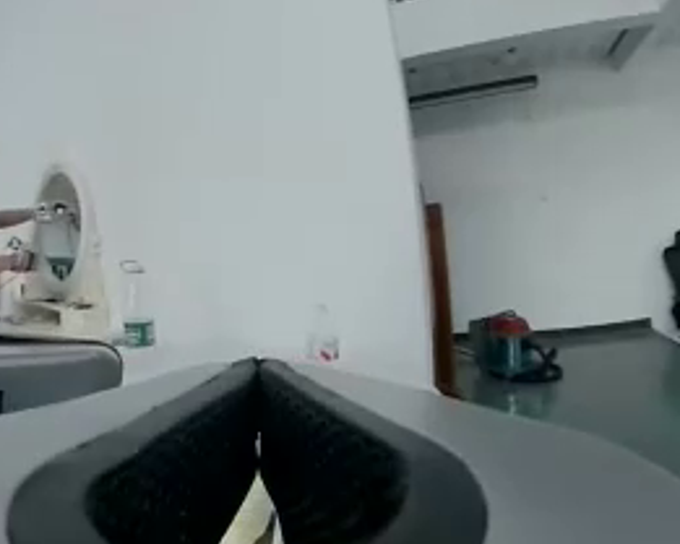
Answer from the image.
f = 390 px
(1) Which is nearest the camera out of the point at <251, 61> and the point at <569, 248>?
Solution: It looks like the point at <251, 61> is nearer.
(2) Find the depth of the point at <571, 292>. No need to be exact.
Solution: It's about 3.5 metres away.
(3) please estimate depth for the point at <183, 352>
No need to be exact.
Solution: I'd estimate 1.3 metres.
